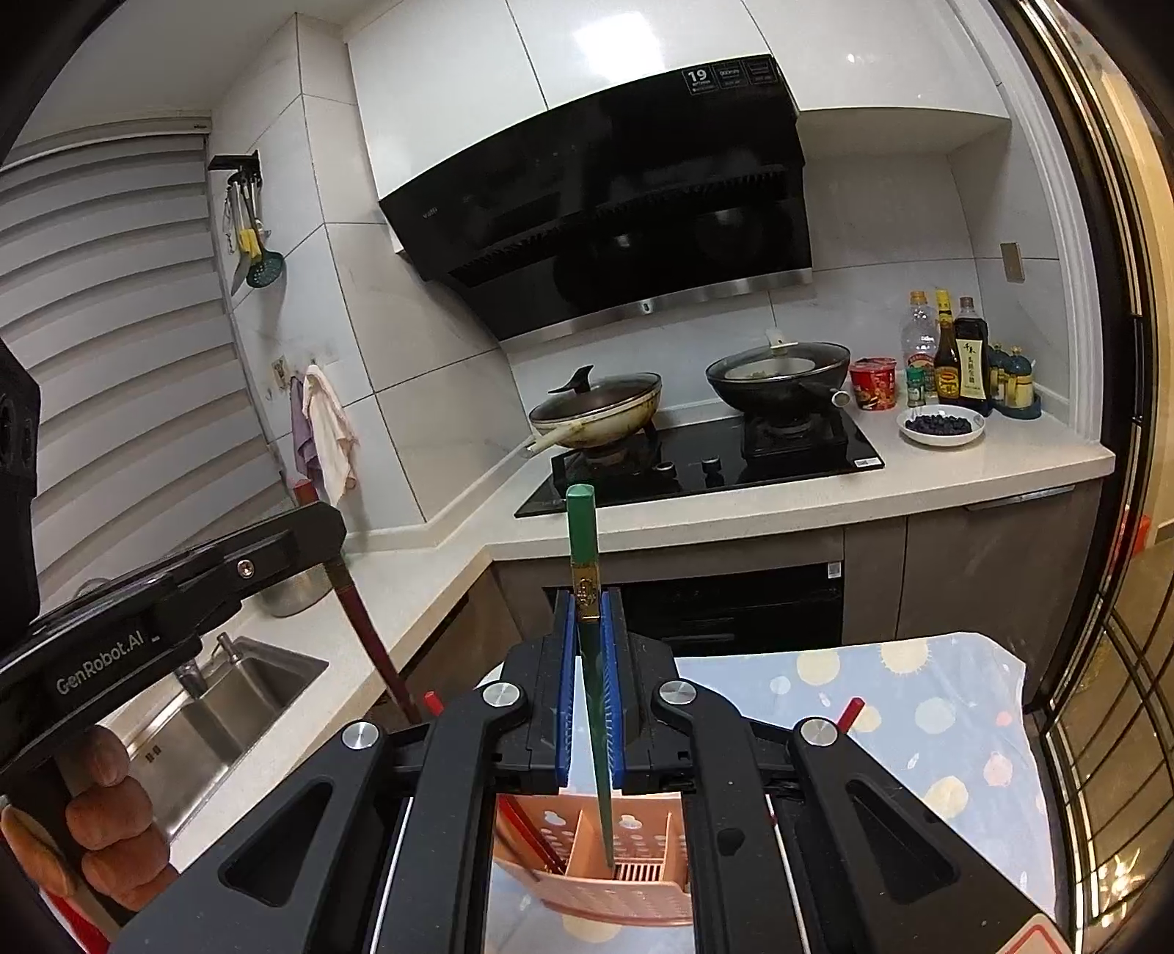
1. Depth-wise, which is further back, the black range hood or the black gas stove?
Looks like the black gas stove.
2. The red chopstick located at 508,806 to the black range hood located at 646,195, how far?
971 millimetres
